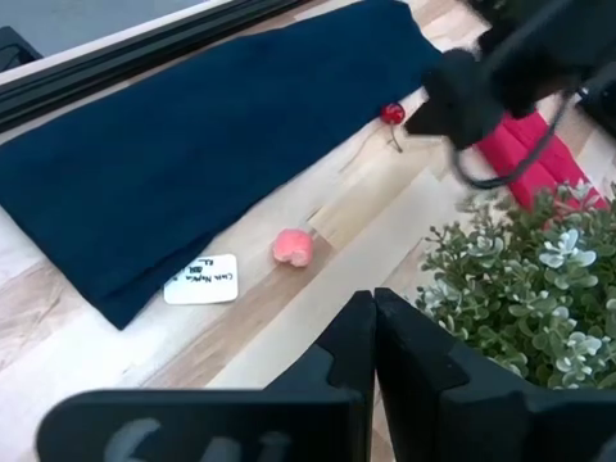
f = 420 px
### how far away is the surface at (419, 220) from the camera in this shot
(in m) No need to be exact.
Depth: 0.39 m.

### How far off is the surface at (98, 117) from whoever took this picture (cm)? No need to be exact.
Roughly 33 cm from the viewpoint.

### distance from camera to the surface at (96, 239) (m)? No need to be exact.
0.28 m.

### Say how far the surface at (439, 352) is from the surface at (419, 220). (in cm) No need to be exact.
33 cm

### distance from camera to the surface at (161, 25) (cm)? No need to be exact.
39 cm or so.

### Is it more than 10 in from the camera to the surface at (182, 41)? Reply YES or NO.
YES

